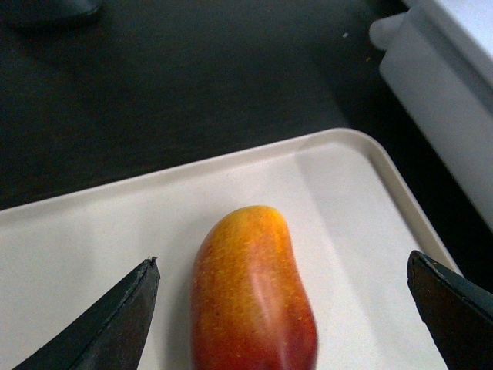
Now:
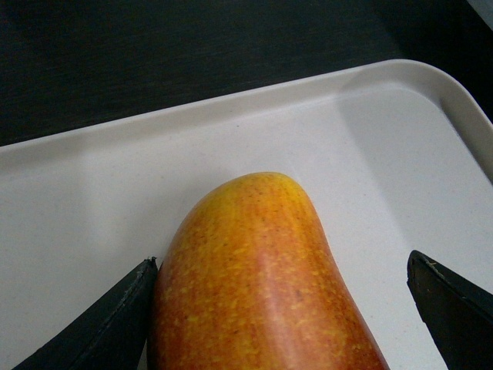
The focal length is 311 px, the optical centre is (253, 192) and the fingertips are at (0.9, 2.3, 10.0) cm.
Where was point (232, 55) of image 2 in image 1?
[225, 125]
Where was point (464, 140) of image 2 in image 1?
[383, 182]
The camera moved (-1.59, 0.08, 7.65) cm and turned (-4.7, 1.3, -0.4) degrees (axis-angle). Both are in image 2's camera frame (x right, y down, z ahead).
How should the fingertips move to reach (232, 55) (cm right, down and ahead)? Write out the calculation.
Same point in image 1: (225, 125)
Lens distortion: small
Corrected for the turn = (225, 125) rotated by (4.7, -1.3, 0.4) degrees = (218, 97)
Parallax in y = 97 - 55 = 42 px
Pixels from centre = 97 - 192 = -95 px
Depth = (focal length × move down - pixels from centre × move ahead) / parallax = (311 × 0.08 - (-95) × 7.65) / 42 = (24.88 - (-726.75)) / 42 = 751.63 / 42 = 17.9 cm
Right of the camera = (x - centre x) × depth / focal length = (232 - 253) × 17.9 / 311 = -1.2 cm
Down from the camera = (y - centre y) × depth / focal length = (55 - 192) × 17.9 / 311 = -7.9 cm
From the fingertips = (right, down, depth) - fingertips = (-1.2, -7.9, 17.9) - (0.9, 2.3, 10.0) = (-2.1, -10.2, 7.9) cm
Between the fingers? no
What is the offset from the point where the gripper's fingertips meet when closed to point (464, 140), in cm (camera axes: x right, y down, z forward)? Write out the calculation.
Same point in image 1: (383, 182)
Lens distortion: small
Corrected for the turn = (383, 182) rotated by (4.7, -1.3, 0.4) degrees = (376, 157)
Parallax in x = 376 - 464 = -88 px
Pixels from centre = 376 - 253 = 123 px
Depth = (focal length × move right - pixels from centre × move ahead) / parallax = (311 × (-1.59) - 123 × 7.65) / (-88) = (-494.49 - 940.95) / (-88) = -1435.44 / (-88) = 16.3 cm
Right of the camera ≈ 11.2 cm
Down from the camera ≈ -2.8 cm
From the fingertips = (right, down, depth) - fingertips = (11.2, -2.8, 16.3) - (0.9, 2.3, 10.0) = (10.3, -5.1, 6.3) cm
Between the fingers? no
